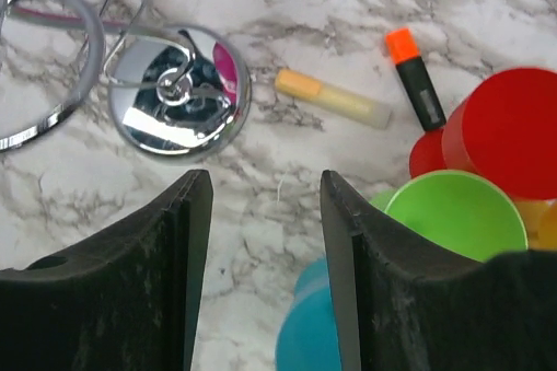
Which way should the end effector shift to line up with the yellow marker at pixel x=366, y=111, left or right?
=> Right.
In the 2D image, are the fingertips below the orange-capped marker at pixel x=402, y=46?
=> Yes.
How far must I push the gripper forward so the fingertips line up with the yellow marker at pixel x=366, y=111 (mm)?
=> About 201 mm along the axis.
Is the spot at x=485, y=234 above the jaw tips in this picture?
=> No.
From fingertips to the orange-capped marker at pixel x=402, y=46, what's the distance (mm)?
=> The gap is 322 mm.
